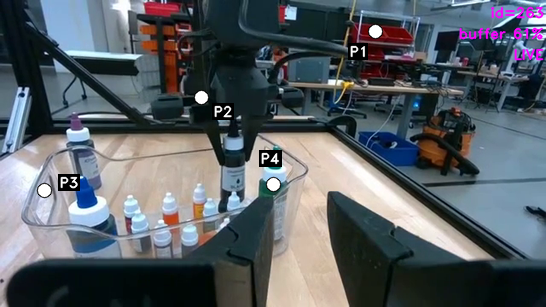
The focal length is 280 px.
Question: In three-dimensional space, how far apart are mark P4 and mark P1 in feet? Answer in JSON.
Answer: {"result_ft": 13.0}

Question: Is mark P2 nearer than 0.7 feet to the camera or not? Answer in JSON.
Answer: {"result": false}

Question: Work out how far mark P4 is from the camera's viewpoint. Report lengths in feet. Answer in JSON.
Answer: {"result_ft": 1.0}

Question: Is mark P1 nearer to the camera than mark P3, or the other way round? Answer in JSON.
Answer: {"result": "mark P3"}

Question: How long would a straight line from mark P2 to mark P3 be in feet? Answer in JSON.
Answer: {"result_ft": 0.6}

